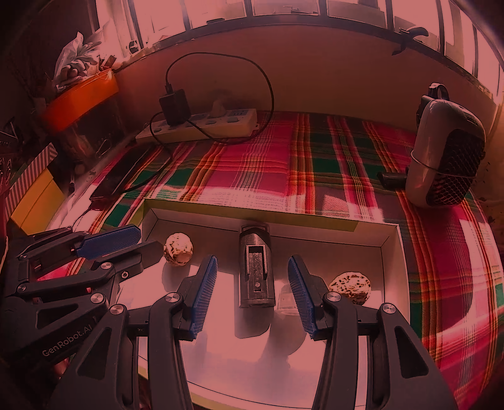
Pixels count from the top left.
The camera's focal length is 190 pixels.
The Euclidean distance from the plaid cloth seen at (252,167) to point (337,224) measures 14.5 centimeters.
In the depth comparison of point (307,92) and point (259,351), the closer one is point (259,351).
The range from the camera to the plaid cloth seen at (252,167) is 25.2 centimeters.
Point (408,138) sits 27.8 centimeters from the camera.
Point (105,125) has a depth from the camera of 37.4 centimeters.
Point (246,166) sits 25.6 centimeters from the camera.
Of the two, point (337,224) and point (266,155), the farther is point (266,155).
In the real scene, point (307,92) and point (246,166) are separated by 23.0 centimeters, point to point.
